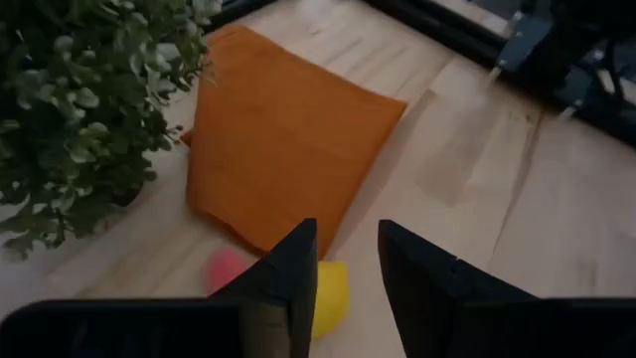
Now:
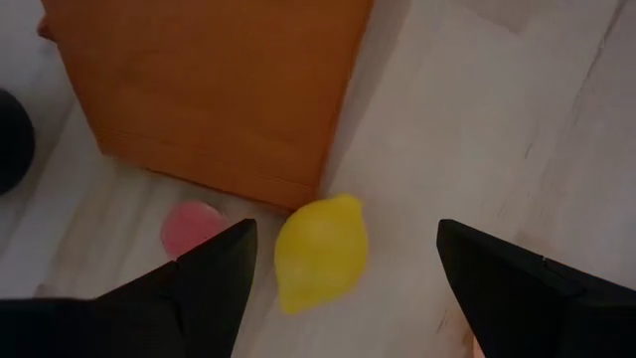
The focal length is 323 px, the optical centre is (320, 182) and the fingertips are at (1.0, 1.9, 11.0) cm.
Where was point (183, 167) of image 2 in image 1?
[235, 222]
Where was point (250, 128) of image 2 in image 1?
[283, 213]
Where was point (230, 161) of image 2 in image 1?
[264, 228]
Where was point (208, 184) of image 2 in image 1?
[245, 237]
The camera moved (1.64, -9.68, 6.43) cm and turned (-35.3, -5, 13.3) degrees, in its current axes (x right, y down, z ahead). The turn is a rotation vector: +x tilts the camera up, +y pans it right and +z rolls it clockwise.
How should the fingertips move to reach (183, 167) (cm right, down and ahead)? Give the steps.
Match in image 1: (235, 222)
Lens distortion: small
With the camera's turn undone = (235, 222) rotated by (35.3, 5, -13.3) degrees = (245, 30)
Disparity in y = 30 - 167 = -137 px
Pixels from centre = 30 - 182 = -152 px
Depth = (focal length × move down - pixels from centre × move ahead) / disparity = (323 × (-9.68) - (-152) × 6.43) / (-137) = (-3126.64 - (-977.36)) / (-137) = -2149.28 / (-137) = 15.7 cm
Right of the camera = (x - centre x) × depth / focal length = (183 - 320) × 15.7 / 323 = -6.7 cm
Down from the camera = (y - centre y) × depth / focal length = (167 - 182) × 15.7 / 323 = -0.7 cm
From the fingertips = (right, down, depth) - fingertips = (-6.7, -0.7, 15.7) - (1.0, 1.9, 11.0) = (-7.7, -2.6, 4.7) cm
Would closing now pinch that exact spot? no
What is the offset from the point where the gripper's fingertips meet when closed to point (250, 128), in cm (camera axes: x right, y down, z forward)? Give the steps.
Match in image 1: (283, 213)
Lens distortion: small
With the camera's turn undone = (283, 213) rotated by (35.3, 5, -13.3) degrees = (292, 5)
Disparity in y = 5 - 128 = -123 px
Pixels from centre = 5 - 182 = -177 px
Depth = (focal length × move down - pixels from centre × move ahead) / disparity = (323 × (-9.68) - (-177) × 6.43) / (-123) = (-3126.64 - (-1138.11)) / (-123) = -1988.53 / (-123) = 16.2 cm
Right of the camera = (x - centre x) × depth / focal length = (250 - 320) × 16.2 / 323 = -3.5 cm
Down from the camera = (y - centre y) × depth / focal length = (128 - 182) × 16.2 / 323 = -2.7 cm
From the fingertips = (right, down, depth) - fingertips = (-3.5, -2.7, 16.2) - (1.0, 1.9, 11.0) = (-4.5, -4.6, 5.2) cm
Would closing now pinch that exact spot? no
